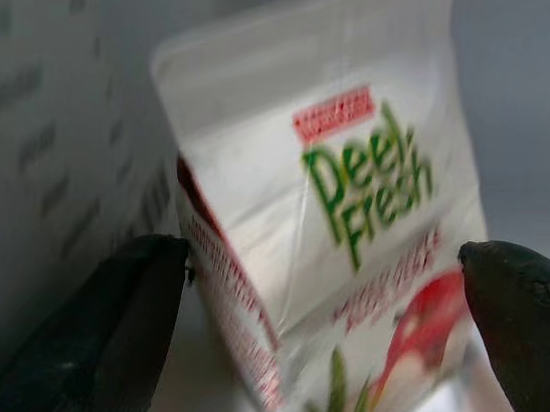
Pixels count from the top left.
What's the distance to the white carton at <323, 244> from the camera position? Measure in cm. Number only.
8.0

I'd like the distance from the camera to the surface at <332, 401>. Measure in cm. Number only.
9.7

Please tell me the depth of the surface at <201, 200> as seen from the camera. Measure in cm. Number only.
7.2

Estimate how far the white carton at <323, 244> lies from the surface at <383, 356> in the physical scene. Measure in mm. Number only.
44

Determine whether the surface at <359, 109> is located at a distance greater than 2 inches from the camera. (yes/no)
Yes.

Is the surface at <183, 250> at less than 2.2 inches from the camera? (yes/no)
No.

